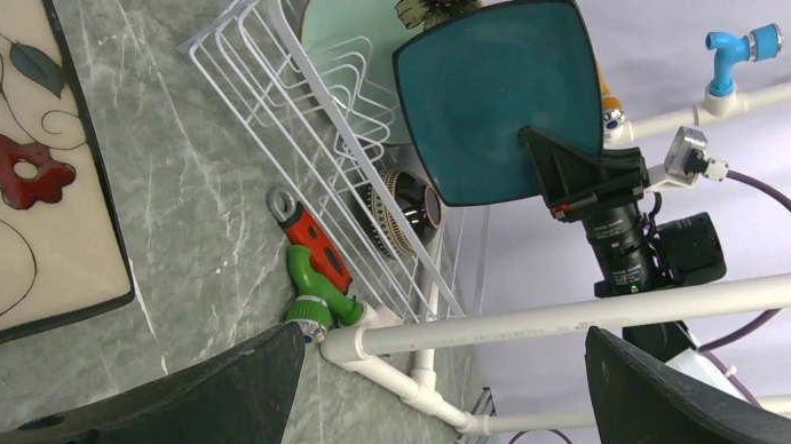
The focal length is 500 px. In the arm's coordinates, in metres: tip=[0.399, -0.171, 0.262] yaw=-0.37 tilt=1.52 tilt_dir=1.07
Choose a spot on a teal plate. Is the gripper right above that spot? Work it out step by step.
Teal plate: at (493, 103)
Spot straight below the gripper: left of the image
Gap right in the image ~ 0.183 m
Gap up in the image ~ 0.326 m
Image right, in the arm's axes = (cos(yaw), sin(yaw)) = (cos(-0.37), sin(-0.37)) = (0.932, -0.362)
Image up, in the arm's axes = (-sin(yaw), cos(yaw)) = (0.362, 0.932)
Move = gap right * image right + gap up * image up = 0.183 * (0.932, -0.362) + 0.326 * (0.362, 0.932) = (0.289, 0.238) m
Goal = tip + move = (0.399, -0.171) + (0.289, 0.238) = (0.688, 0.067) m
Distance to move = sqrt(0.289**2 + 0.238**2) = 0.374 m
Lined up (within 0.02 m)? 0.374 >= 0.02, so no
